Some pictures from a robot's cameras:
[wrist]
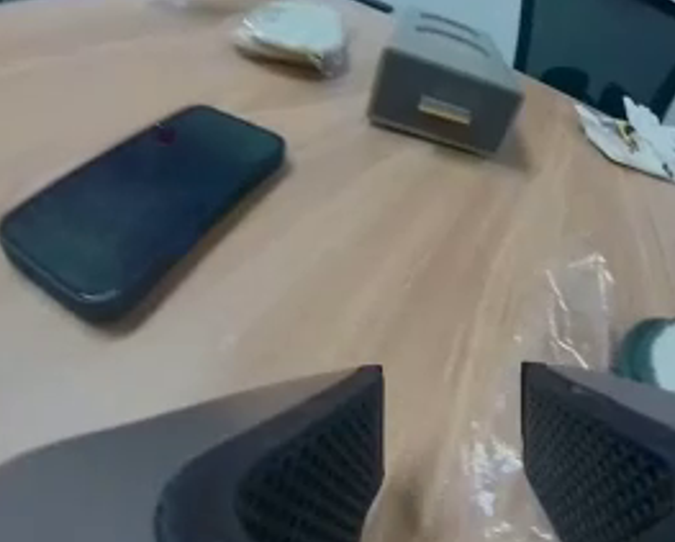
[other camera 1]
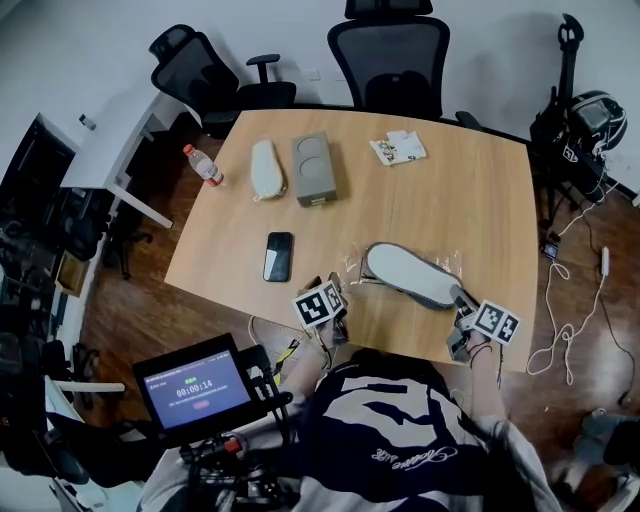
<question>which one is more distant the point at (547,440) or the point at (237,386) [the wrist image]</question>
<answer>the point at (237,386)</answer>
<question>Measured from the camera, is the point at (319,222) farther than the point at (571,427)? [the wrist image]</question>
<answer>yep</answer>
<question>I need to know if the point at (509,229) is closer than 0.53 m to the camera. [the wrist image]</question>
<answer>yep</answer>
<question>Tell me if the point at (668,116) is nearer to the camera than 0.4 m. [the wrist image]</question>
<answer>nope</answer>
